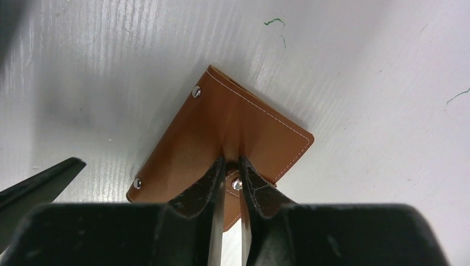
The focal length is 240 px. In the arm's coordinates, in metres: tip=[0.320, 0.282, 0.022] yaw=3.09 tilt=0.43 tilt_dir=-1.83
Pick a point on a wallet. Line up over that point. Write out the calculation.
Wallet: pixel (225, 124)
Going straight down, the gripper lands at: (231, 160)
Offset right in the image ≈ -0.003 m
Offset up in the image ≈ 0.026 m
Image right, in the arm's axes = (cos(yaw), sin(yaw)) = (cos(3.09), sin(3.09)) = (-0.999, 0.052)
Image up, in the arm's axes = (-sin(yaw), cos(yaw)) = (-0.052, -0.999)
Move = offset right × image right + offset up × image up = -0.003 × (-0.999, 0.052) + 0.026 × (-0.052, -0.999) = (0.002, -0.026) m
New position = tip + move = (0.320, 0.282) + (0.002, -0.026) = (0.322, 0.256) m
Length of the move = √(0.002² + (-0.026)²) = 0.026 m
Lined up before moving (within 0.02 m)? 0.026 ≥ 0.02, so no
